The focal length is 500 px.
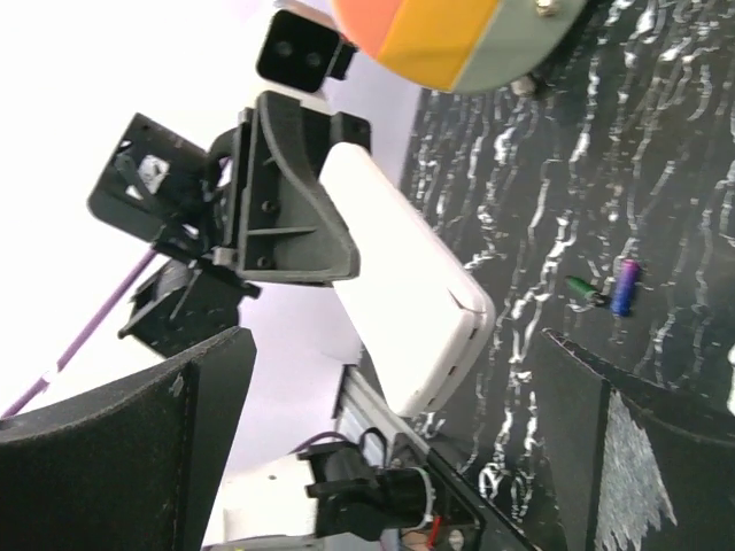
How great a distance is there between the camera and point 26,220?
65.9 centimetres

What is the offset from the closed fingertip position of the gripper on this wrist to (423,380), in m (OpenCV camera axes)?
(0.012, 0.017, 0.019)

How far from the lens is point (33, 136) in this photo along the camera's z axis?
25.41 inches

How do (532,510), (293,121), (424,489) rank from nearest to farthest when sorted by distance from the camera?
(293,121)
(532,510)
(424,489)

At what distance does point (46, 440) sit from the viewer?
0.236ft

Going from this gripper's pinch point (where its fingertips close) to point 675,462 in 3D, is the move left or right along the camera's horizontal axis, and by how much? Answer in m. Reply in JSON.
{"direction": "right", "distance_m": 0.035}

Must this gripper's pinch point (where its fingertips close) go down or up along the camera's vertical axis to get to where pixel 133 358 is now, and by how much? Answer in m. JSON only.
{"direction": "down", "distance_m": 0.038}

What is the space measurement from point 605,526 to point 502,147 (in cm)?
51.2

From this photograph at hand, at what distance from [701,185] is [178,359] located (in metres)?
0.35

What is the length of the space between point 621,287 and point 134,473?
1.173 ft

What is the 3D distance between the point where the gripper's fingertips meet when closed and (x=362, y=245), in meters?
0.07

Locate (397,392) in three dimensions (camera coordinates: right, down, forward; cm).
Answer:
(1.1, 4.2, 17.7)

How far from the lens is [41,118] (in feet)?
2.12

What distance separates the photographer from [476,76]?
1.553 feet

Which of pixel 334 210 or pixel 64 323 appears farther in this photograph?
pixel 64 323

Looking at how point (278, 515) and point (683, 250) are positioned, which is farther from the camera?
point (278, 515)

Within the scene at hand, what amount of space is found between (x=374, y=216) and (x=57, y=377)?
30.4cm

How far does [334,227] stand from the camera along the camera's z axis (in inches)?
8.68

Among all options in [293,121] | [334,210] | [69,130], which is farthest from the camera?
[69,130]

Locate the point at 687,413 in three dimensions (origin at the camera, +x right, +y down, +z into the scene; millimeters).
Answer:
(52, 23, 76)

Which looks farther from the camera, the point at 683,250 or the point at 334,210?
the point at 683,250

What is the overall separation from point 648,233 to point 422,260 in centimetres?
26.3

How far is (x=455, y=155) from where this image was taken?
2.120 ft

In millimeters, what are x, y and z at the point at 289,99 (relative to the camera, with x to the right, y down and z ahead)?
(-40, -94, 270)

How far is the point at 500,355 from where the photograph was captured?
1.603 ft

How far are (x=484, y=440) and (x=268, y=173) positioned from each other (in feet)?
1.16

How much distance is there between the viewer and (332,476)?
1.622 ft
